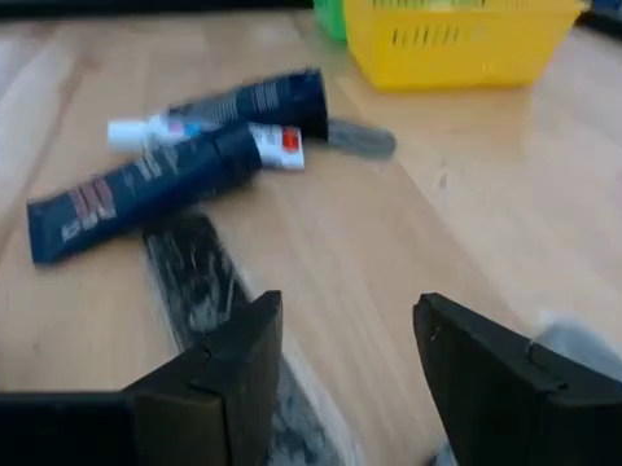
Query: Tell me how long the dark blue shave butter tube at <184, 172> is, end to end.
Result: 10.3 cm
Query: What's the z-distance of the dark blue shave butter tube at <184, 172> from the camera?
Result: 18.1 cm
